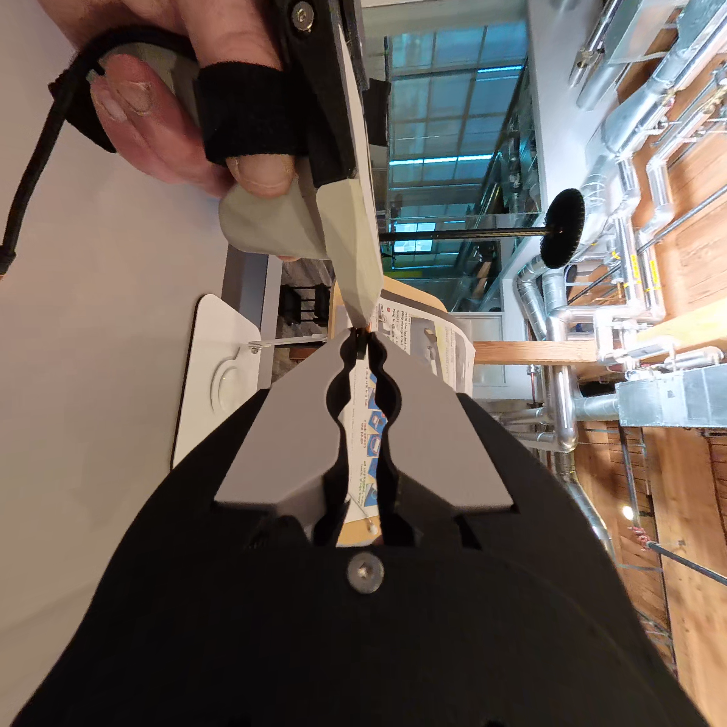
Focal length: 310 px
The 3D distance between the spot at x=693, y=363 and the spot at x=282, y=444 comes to 273.9 cm.
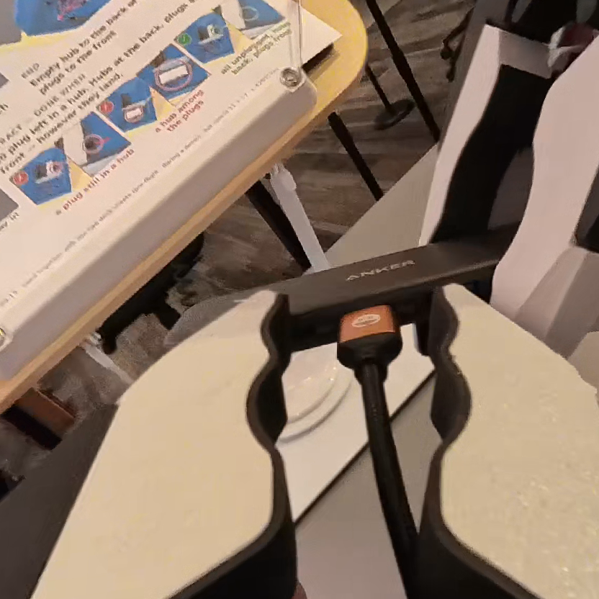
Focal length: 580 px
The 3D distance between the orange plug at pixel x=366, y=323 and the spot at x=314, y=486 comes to 22.5 cm.
